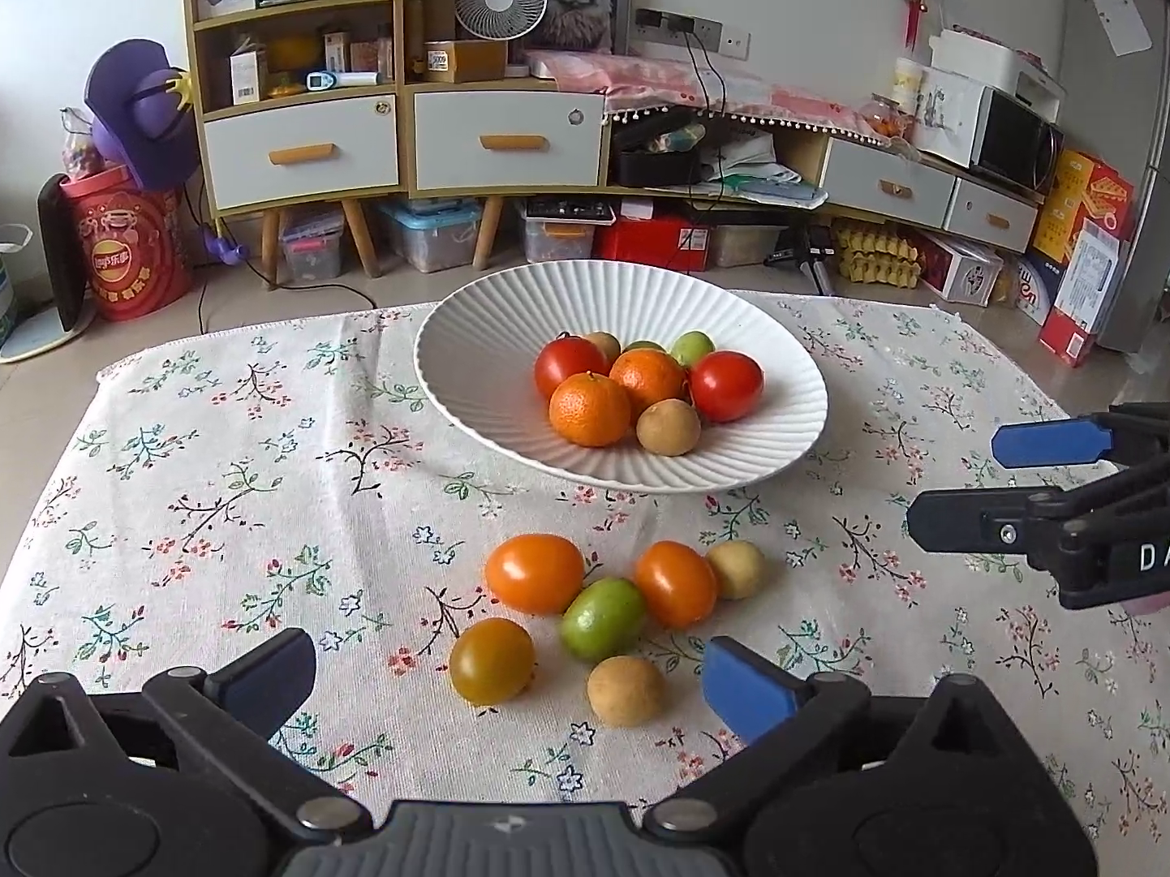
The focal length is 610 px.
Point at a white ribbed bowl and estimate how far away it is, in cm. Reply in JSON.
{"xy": [495, 398], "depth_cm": 28.7}
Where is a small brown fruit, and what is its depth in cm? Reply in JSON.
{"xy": [626, 690], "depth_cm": 18.6}
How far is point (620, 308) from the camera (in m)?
0.352
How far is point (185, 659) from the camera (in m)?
0.208
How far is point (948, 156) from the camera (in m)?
1.095
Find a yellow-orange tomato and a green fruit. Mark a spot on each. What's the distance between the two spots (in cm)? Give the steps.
Yellow-orange tomato: pixel (491, 659), depth ≈ 19.3 cm
Green fruit: pixel (602, 619), depth ≈ 20.5 cm
Offset across the image ≈ 4.0 cm
Depth offset = 20.5 − 19.3 = 1.2 cm
Total distance = √(offset across the image² + depth offset²) = √(4.0² + 1.2²) = 4.2 cm
